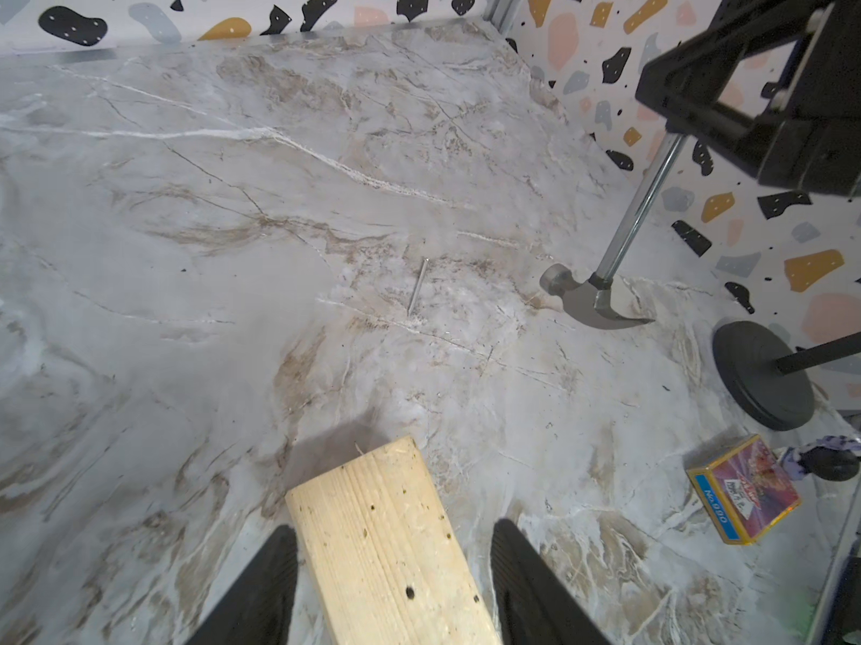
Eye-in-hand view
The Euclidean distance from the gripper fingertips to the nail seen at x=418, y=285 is 24.4 centimetres.
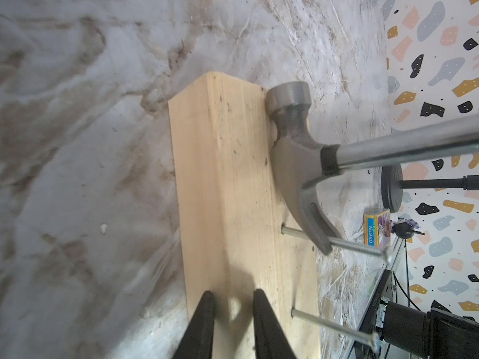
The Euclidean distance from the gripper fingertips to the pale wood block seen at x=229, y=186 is 5.1 centimetres.
